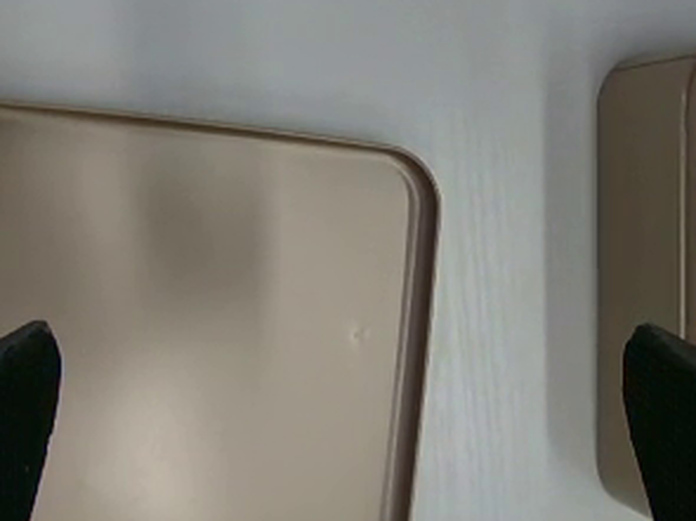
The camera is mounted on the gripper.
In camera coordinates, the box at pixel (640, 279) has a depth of 34.1cm.
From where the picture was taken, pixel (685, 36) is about 36.9cm away.
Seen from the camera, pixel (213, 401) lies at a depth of 32.1cm.
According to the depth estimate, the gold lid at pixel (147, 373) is 31.3cm from the camera.
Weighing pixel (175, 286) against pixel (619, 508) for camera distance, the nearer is pixel (175, 286).
